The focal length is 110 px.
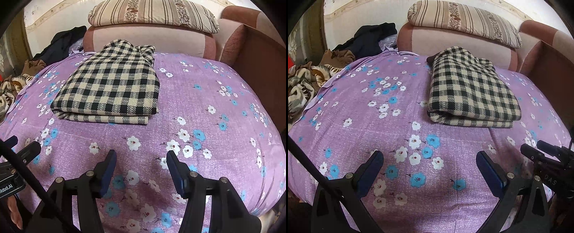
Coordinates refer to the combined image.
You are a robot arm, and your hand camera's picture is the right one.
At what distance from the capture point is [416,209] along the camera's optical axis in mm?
104

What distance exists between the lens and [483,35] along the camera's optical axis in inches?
16.76

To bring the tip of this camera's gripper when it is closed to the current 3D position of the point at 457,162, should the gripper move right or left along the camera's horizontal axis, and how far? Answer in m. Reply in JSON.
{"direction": "right", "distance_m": 0.043}

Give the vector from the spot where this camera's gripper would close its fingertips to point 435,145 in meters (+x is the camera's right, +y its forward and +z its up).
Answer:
(0.010, 0.048, -0.008)

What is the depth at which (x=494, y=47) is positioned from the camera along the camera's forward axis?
0.470 m

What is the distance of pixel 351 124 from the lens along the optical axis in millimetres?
190

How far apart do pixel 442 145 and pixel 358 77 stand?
0.373 metres

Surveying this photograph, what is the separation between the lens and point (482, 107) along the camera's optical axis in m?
0.195

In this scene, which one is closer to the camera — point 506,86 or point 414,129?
point 414,129

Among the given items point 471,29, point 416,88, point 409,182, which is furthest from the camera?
point 471,29

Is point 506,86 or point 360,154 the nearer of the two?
point 360,154

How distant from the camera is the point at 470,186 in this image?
0.130m

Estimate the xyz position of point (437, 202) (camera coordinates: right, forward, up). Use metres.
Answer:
(0.010, 0.113, -0.108)

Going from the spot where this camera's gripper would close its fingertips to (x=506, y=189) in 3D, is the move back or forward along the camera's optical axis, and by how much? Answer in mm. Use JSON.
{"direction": "back", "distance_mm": 84}

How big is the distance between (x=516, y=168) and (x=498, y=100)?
15.2 cm

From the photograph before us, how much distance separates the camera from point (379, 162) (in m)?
0.093

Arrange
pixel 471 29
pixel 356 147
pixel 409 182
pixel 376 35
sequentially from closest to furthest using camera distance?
pixel 409 182
pixel 356 147
pixel 471 29
pixel 376 35

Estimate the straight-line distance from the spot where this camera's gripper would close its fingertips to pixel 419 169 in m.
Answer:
0.043

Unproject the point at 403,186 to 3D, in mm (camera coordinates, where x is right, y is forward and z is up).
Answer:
(-36, 125, -91)

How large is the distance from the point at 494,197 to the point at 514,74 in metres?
0.664

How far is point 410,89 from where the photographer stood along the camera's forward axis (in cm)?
27.6

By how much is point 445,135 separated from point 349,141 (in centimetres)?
18.2

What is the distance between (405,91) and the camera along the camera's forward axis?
270mm

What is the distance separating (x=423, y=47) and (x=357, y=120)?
0.512 meters

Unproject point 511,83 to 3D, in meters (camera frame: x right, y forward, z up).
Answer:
(0.365, 0.374, 0.159)

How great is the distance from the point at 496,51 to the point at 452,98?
596 millimetres

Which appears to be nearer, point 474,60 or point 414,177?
point 414,177
